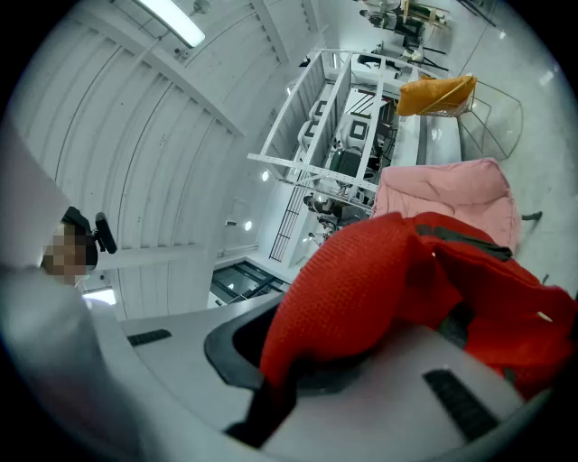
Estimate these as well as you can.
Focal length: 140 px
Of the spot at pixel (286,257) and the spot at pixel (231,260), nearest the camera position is the spot at pixel (231,260).
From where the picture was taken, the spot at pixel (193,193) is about 5.3 feet away.
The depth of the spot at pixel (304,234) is 21.7 feet.
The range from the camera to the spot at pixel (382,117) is 7.9 feet.
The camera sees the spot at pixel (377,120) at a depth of 2.7 feet.
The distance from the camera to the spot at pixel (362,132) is 3.4 feet.
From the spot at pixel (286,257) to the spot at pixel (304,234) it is 4.9 feet.
